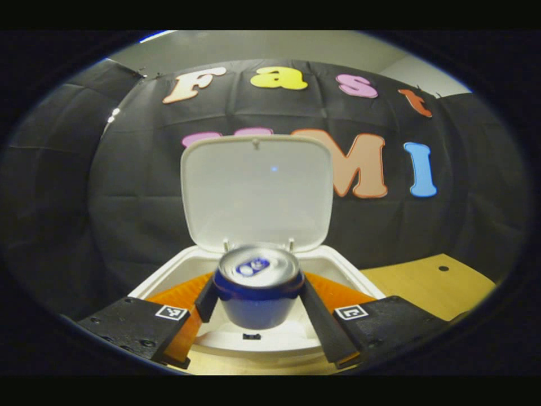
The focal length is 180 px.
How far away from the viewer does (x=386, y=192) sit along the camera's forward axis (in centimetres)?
55.2

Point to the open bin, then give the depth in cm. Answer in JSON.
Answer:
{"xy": [351, 270], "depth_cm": 16.5}

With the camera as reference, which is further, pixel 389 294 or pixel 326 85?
pixel 326 85

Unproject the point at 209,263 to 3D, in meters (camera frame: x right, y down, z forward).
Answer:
(-0.085, 0.096, 0.225)

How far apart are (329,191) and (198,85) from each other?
2.474 ft

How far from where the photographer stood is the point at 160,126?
55.7 centimetres

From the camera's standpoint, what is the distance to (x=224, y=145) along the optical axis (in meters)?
0.203

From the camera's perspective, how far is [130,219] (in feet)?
1.832

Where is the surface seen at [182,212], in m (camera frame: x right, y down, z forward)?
(-0.314, 0.040, 0.578)

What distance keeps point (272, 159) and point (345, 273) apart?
0.563 feet

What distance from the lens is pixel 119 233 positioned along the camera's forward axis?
21.80 inches

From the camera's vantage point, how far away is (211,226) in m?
0.226

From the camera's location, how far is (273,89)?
0.554 metres

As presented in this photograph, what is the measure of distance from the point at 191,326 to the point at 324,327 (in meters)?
0.070

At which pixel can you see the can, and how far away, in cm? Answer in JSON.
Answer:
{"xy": [258, 285], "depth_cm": 9.9}

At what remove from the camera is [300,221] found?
0.230 meters

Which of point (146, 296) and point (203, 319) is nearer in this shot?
point (203, 319)

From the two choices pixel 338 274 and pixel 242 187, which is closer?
pixel 338 274

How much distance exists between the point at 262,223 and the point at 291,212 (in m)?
0.040
